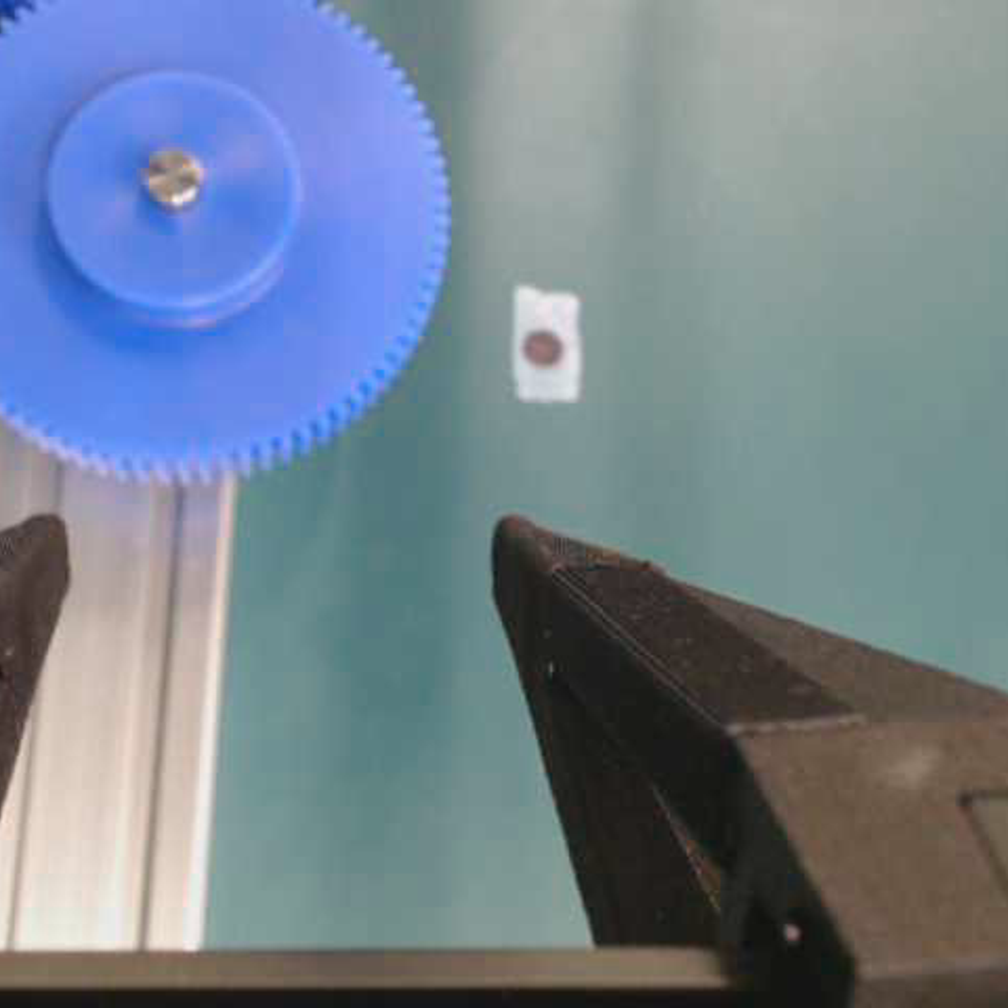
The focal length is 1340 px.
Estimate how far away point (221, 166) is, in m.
0.293
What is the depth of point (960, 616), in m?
0.356
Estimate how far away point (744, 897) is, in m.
0.101
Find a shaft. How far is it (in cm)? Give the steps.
Pixel: (173, 175)
Opposite edges: (148, 179), (202, 179)
Size in pixels = 202 - 148 = 54 px
Physical size: about 1.2 cm
Distance from the camera = focal length * physical size / size in pixels = 1340 * 1.2 / 54 = 29.8 cm
